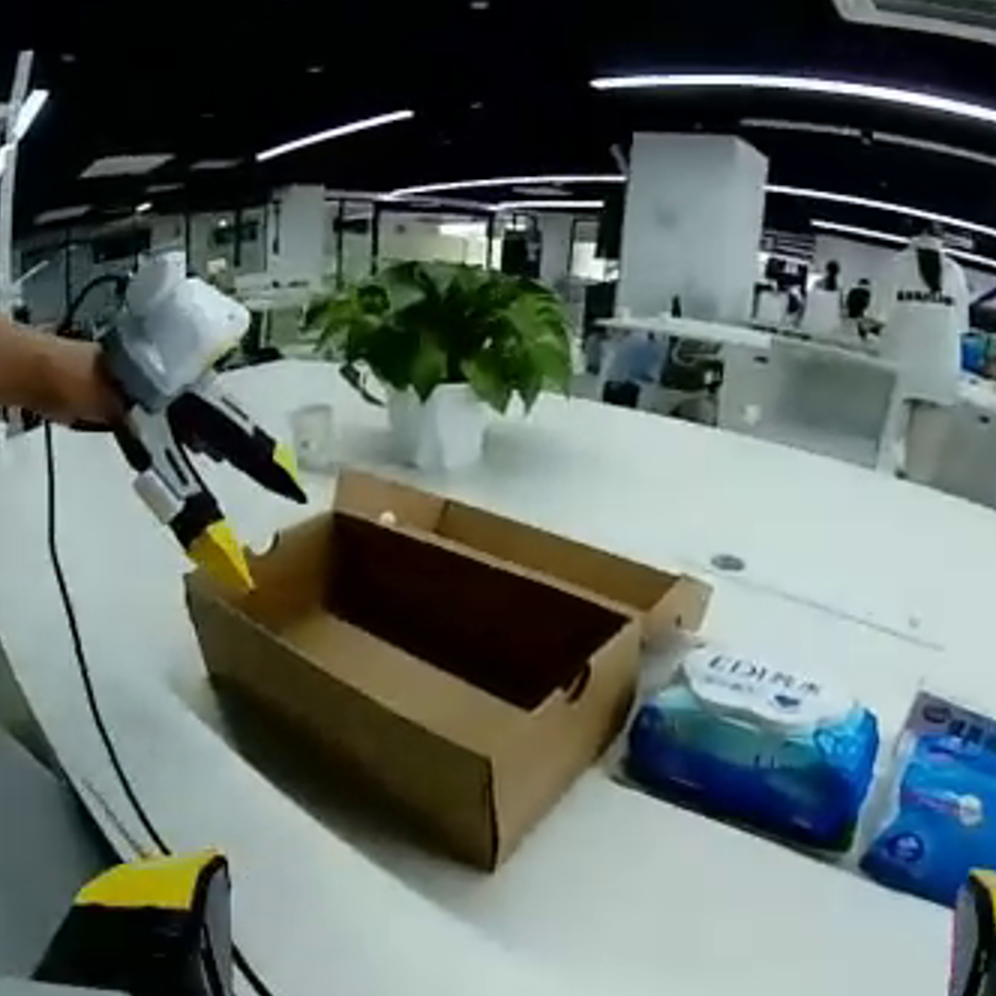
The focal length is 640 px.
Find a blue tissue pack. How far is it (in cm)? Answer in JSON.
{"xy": [745, 739], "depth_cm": 34.9}
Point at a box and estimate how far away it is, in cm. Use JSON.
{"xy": [451, 646], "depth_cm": 47.5}
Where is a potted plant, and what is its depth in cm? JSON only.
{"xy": [457, 340], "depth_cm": 76.2}
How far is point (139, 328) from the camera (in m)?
0.26
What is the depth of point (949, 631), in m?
0.58
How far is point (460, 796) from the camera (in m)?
0.29
